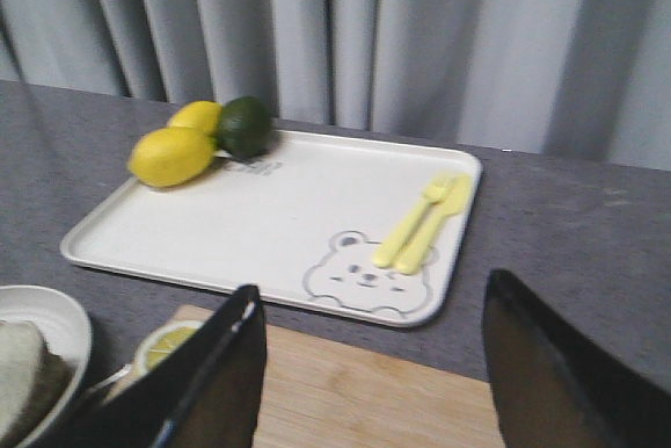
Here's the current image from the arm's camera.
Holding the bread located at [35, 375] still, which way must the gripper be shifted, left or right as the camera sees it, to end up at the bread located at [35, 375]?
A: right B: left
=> B
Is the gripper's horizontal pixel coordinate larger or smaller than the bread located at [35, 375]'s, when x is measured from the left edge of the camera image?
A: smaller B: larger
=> B
